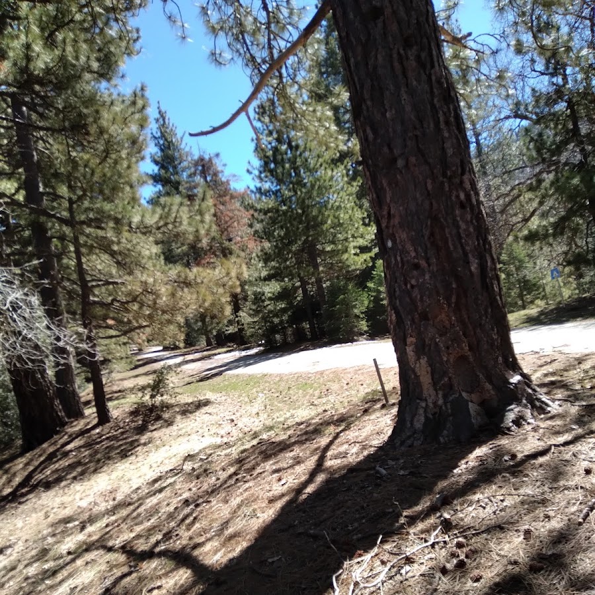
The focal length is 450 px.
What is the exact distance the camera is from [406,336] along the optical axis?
3.25m

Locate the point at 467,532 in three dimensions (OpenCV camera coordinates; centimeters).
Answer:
(77, 107, 203)

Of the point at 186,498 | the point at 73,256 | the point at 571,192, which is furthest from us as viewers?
the point at 73,256

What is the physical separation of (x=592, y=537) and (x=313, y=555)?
4.17 ft

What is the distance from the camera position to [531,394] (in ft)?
10.3

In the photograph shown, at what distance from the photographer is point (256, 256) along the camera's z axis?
22.6 metres

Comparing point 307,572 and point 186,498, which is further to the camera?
point 186,498

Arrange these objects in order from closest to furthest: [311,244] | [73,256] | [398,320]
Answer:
[398,320], [73,256], [311,244]

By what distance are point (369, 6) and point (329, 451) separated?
11.5 feet

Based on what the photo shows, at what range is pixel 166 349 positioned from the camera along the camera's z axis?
44.0 meters

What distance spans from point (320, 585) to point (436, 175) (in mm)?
2544

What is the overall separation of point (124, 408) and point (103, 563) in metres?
8.43

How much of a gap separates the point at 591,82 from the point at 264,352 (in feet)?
54.7

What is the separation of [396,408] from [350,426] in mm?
531

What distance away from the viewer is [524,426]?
2908 mm

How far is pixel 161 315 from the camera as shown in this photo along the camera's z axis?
9977 mm

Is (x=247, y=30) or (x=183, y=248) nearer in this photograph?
(x=247, y=30)

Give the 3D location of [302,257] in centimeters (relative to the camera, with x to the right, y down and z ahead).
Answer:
(24, -190, 2127)

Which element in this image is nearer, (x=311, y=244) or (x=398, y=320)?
(x=398, y=320)

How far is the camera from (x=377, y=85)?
3.22 metres

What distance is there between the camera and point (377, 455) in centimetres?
329

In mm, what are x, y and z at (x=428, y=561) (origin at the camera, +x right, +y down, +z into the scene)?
(567, 1140, 1932)

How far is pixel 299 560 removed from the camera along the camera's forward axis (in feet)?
7.54
